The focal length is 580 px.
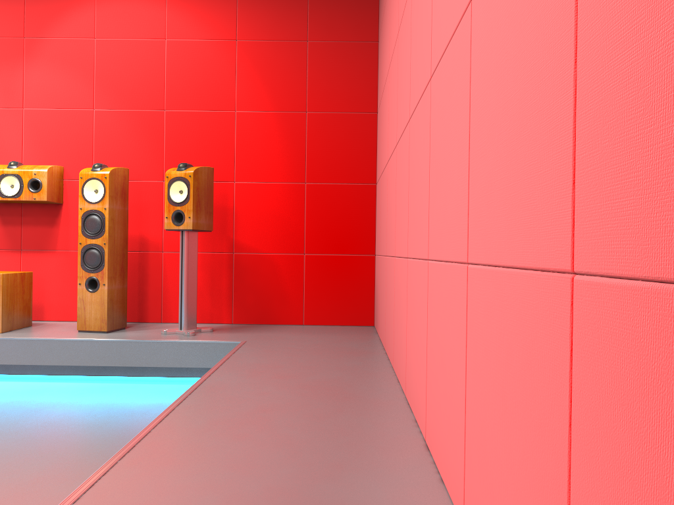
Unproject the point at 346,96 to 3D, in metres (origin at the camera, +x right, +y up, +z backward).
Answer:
(0.07, 1.10, -4.10)

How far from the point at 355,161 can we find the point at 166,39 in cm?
159

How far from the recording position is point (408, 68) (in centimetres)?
217

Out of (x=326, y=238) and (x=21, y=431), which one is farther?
(x=326, y=238)

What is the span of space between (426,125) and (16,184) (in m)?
3.28

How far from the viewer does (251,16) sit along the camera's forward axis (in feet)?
13.5

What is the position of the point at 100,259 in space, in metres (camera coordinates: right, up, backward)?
(-1.45, -0.04, -3.57)

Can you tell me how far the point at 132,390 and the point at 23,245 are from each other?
5.43 feet

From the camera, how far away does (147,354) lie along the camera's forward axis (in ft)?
10.9

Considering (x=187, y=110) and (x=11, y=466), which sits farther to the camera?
(x=187, y=110)

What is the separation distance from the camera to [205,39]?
13.5 ft

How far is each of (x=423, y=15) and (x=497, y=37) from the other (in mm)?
947

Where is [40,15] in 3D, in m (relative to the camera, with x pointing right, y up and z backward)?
(-2.09, 1.67, -4.12)

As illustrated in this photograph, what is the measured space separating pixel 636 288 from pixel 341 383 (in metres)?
1.91

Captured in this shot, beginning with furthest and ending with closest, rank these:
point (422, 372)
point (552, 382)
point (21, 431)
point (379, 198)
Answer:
1. point (379, 198)
2. point (21, 431)
3. point (422, 372)
4. point (552, 382)

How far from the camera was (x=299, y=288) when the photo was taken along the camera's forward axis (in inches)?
161

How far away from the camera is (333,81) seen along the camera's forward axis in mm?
4100

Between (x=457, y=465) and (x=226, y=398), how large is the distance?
3.56 feet

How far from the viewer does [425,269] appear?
5.41 ft

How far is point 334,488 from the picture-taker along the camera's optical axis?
1282mm

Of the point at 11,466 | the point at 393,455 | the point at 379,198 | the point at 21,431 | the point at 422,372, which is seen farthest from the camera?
the point at 379,198

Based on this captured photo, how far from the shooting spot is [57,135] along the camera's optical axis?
13.5 ft

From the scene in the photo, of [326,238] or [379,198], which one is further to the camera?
[326,238]
